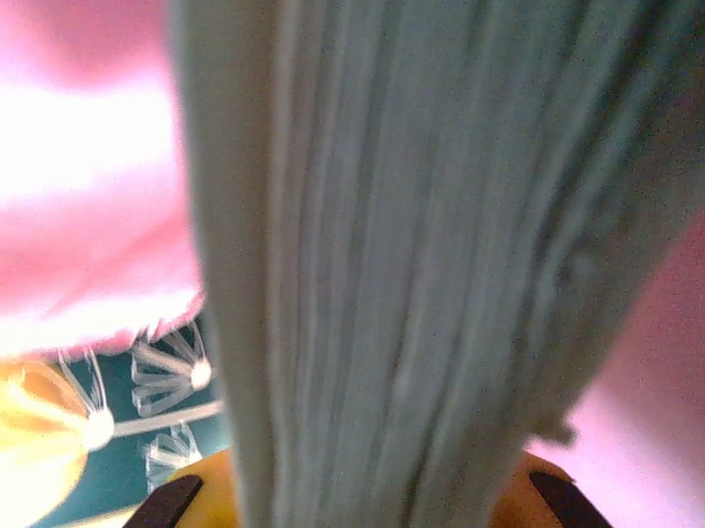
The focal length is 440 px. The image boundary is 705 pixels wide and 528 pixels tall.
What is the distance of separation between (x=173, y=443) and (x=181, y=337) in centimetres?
16.5

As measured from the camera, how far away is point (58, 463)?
602 millimetres

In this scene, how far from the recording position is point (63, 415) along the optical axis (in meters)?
0.62

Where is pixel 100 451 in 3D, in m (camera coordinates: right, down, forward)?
(-0.368, 0.268, 0.630)

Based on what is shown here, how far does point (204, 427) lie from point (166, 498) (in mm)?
707

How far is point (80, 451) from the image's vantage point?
0.62 meters

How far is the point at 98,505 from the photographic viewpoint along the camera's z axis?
2.000 feet

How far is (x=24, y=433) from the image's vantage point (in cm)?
58.8

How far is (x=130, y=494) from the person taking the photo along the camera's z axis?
63.0 cm

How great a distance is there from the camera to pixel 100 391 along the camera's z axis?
0.65 m

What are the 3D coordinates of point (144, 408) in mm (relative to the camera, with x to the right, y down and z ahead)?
(-320, 216, 667)

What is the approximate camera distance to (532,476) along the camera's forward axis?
6.1 centimetres

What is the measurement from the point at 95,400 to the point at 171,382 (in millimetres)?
107

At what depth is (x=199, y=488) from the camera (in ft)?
0.20

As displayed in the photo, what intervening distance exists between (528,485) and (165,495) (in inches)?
1.97

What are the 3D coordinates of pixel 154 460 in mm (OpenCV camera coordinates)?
(-300, 292, 656)
